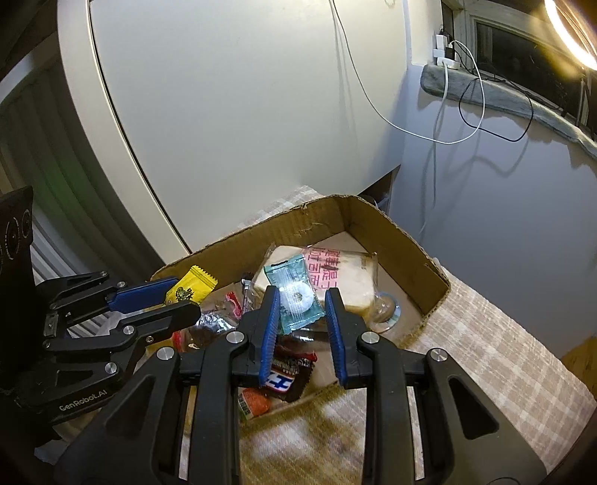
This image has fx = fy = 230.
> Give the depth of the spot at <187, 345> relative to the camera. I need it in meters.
0.190 m
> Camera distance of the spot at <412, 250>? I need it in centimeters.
19.8 cm
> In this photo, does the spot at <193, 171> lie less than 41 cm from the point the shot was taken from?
yes
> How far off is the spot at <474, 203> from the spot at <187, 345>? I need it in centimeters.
70.0 cm
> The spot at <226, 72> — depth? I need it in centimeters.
22.1 cm
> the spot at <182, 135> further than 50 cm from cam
no
